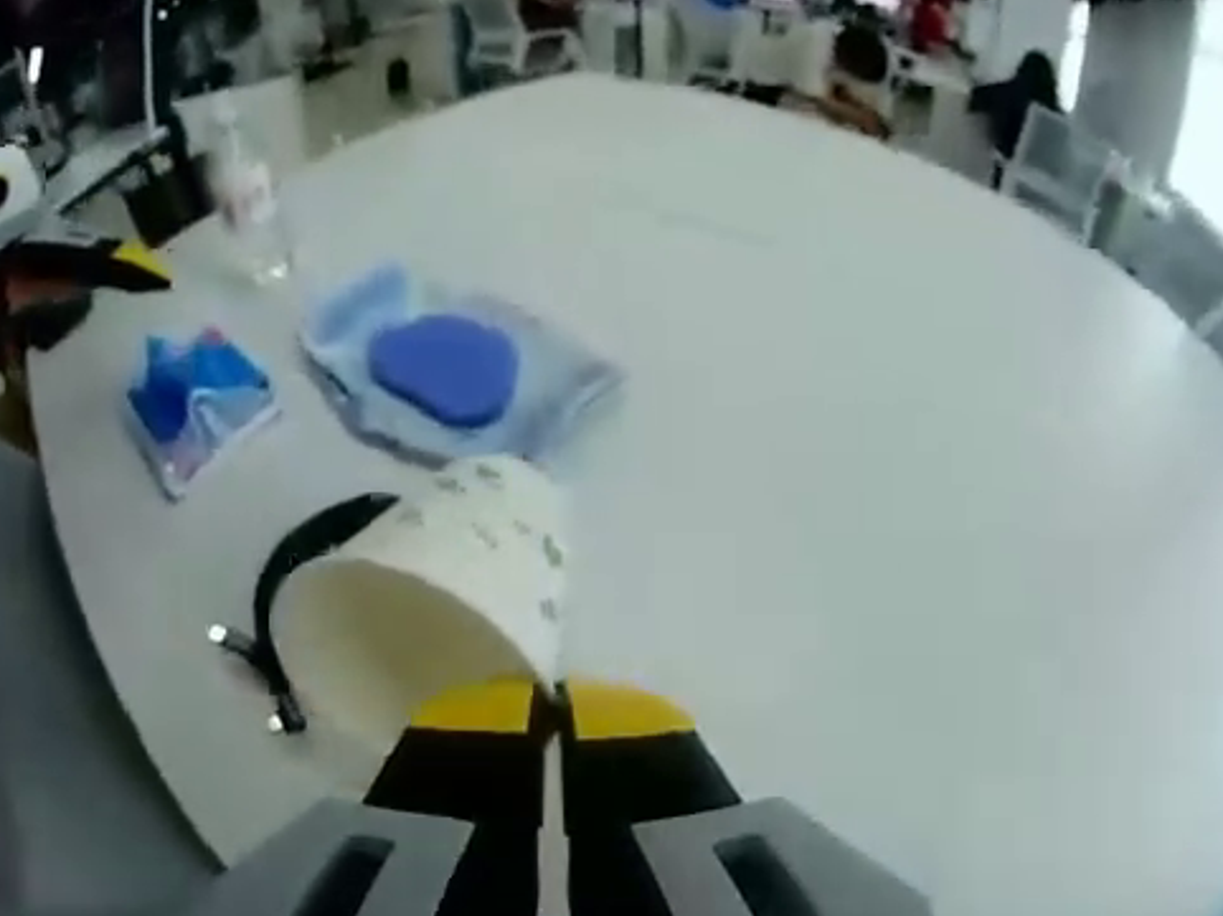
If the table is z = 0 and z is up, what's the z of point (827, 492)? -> Its height is 0.0 centimetres.
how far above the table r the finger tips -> The drop is 9.5 centimetres.
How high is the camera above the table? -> The camera is at 22.8 centimetres.
